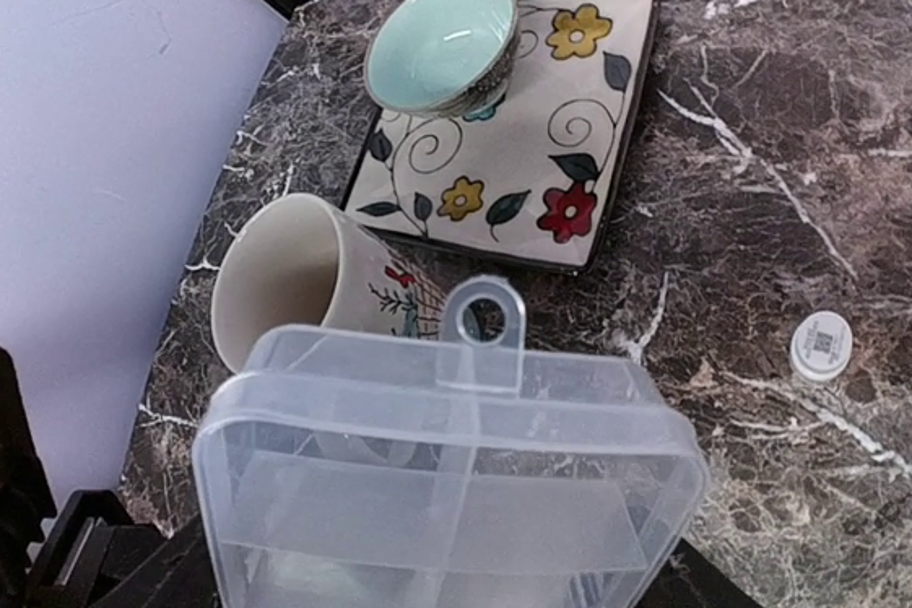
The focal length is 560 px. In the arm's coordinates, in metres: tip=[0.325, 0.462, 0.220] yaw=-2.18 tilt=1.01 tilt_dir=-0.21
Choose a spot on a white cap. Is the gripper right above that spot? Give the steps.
White cap: pixel (820, 348)
Where the gripper would land: (425, 539)
Gap right in the image ~ 0.095 m
Gap up in the image ~ 0.053 m
Image right, in the arm's axes = (cos(yaw), sin(yaw)) = (cos(-2.18), sin(-2.18)) = (-0.572, -0.820)
Image up, in the arm's axes = (-sin(yaw), cos(yaw)) = (0.820, -0.572)
Move = gap right * image right + gap up * image up = 0.095 * (-0.572, -0.820) + 0.053 * (0.820, -0.572) = (-0.011, -0.108) m
Target = tip + move = (0.325, 0.462) + (-0.011, -0.108) = (0.314, 0.354) m
Length of the move = sqrt((-0.011)**2 + (-0.108)**2) = 0.109 m
Lined up (within 0.02 m)? 0.109 >= 0.02, so no
